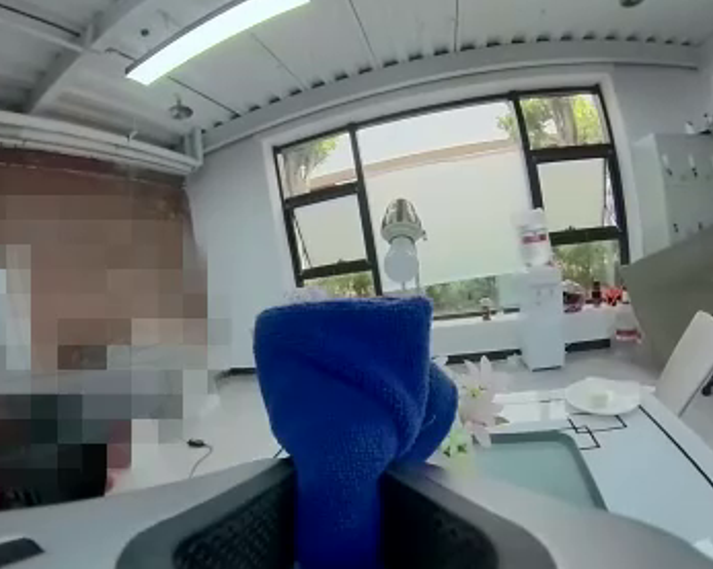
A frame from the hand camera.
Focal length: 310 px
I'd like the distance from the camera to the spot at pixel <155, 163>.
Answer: It's about 2.81 m away.
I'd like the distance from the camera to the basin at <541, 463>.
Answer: It's about 0.39 m away.
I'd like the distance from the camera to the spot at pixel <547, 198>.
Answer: It's about 2.80 m away.
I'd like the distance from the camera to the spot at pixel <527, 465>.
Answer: It's about 0.40 m away.
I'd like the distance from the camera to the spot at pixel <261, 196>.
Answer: It's about 3.24 m away.
